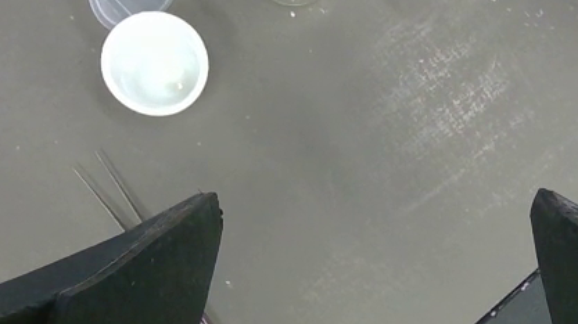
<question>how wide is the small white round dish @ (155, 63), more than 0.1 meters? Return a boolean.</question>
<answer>false</answer>
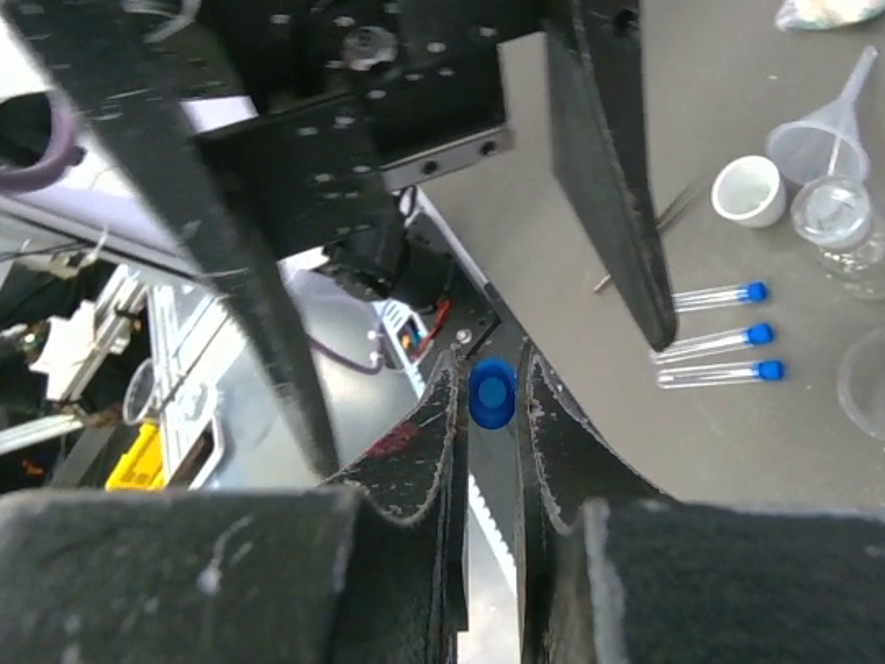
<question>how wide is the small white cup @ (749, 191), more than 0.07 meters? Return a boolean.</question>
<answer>false</answer>
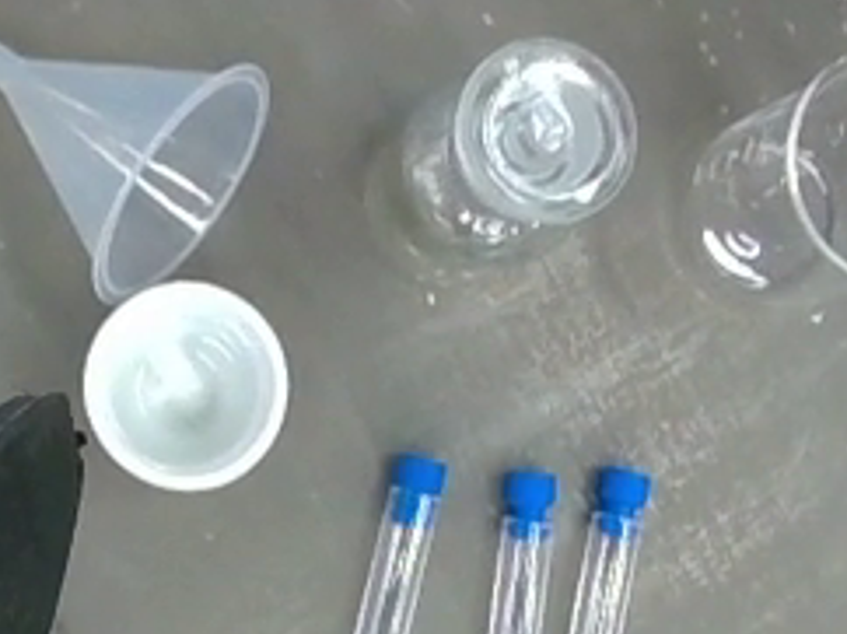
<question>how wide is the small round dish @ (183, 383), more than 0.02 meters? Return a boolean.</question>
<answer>true</answer>
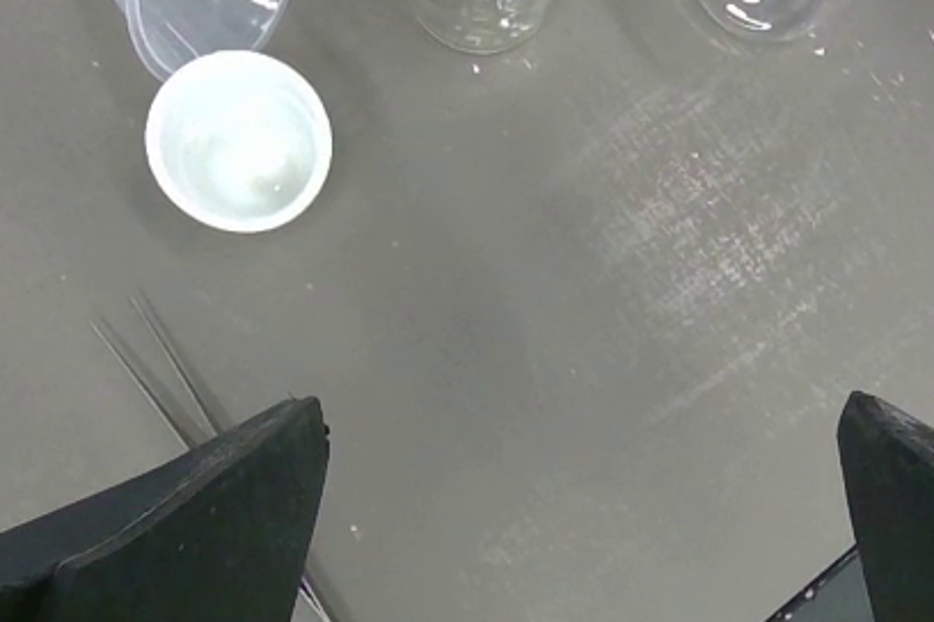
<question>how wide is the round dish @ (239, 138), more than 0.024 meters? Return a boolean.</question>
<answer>true</answer>
